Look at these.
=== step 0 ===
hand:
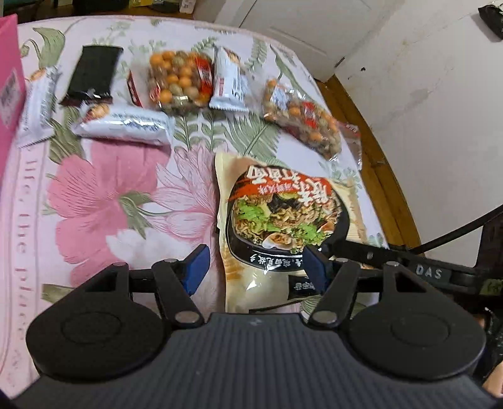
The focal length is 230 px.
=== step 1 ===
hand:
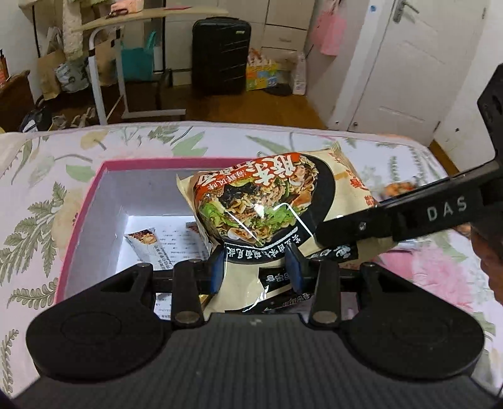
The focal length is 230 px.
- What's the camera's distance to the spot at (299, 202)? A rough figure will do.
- 16 cm
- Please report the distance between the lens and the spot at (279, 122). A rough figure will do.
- 137 cm
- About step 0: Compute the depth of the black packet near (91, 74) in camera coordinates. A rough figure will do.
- 19 cm
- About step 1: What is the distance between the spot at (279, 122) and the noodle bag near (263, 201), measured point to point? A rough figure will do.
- 130 cm
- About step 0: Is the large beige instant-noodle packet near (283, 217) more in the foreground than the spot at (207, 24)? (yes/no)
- yes
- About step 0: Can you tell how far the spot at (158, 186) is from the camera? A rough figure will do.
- 20 cm
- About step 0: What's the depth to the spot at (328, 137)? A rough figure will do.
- 32 cm
